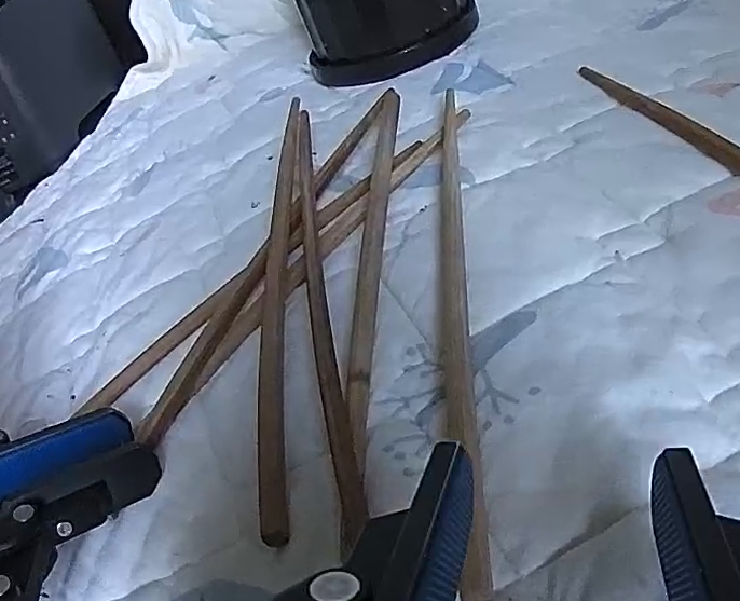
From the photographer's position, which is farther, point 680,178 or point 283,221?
point 283,221

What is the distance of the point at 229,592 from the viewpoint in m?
0.17

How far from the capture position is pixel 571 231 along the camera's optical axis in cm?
21.2

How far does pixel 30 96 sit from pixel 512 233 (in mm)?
495

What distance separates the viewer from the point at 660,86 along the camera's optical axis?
26.1 centimetres

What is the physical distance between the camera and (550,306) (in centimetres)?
19.0

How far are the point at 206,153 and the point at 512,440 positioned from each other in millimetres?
303

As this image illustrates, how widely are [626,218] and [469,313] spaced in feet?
0.20

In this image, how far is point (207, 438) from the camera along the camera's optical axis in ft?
0.70

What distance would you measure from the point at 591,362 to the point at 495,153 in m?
0.13

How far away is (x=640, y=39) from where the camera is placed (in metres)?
0.30

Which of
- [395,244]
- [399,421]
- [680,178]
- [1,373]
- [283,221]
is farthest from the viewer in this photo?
[1,373]

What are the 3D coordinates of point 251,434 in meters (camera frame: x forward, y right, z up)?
(0.206, -0.039, -0.041)

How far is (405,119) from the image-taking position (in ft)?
1.07

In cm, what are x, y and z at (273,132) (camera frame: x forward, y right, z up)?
(38.1, -6.0, 9.7)

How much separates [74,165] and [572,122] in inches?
16.68

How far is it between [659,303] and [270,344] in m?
0.13

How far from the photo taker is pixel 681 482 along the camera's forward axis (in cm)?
9.6

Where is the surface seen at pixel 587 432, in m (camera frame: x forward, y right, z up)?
(0.154, 0.052, -0.033)

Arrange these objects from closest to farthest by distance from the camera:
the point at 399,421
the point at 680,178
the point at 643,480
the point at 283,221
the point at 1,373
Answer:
1. the point at 643,480
2. the point at 399,421
3. the point at 680,178
4. the point at 283,221
5. the point at 1,373

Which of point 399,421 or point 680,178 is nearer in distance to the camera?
point 399,421

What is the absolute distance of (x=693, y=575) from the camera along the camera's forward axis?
77 mm

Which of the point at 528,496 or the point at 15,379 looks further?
the point at 15,379
